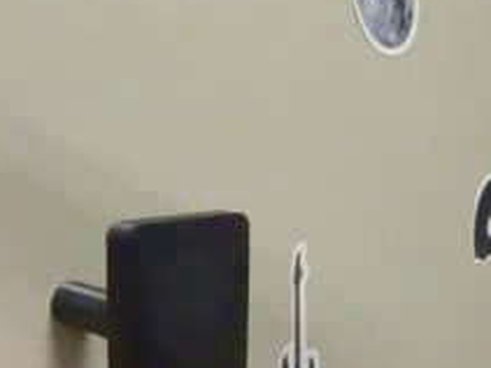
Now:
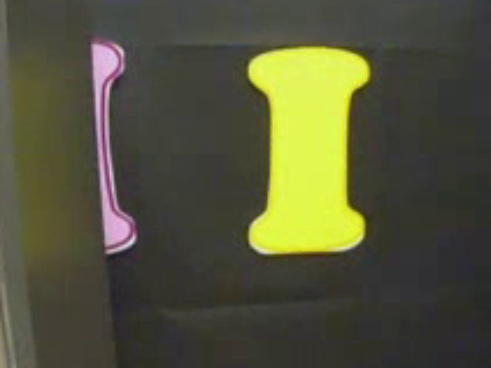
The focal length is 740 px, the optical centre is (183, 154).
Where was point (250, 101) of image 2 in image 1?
out of view
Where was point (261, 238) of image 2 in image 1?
out of view
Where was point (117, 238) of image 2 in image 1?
hidden
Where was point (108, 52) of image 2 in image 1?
hidden
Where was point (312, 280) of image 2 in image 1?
out of view
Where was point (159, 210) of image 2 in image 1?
hidden
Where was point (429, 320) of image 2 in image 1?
out of view
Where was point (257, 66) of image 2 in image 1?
out of view
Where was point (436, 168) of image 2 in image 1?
out of view
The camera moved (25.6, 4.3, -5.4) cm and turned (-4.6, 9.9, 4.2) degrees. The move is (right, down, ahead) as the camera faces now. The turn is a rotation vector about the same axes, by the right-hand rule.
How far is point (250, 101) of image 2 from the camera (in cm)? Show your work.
In image 1: out of view, so can't triangulate
Depth by eye ≈ 94.6 cm
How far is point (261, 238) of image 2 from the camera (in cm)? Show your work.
In image 1: out of view, so can't triangulate
Depth by eye ≈ 97.2 cm
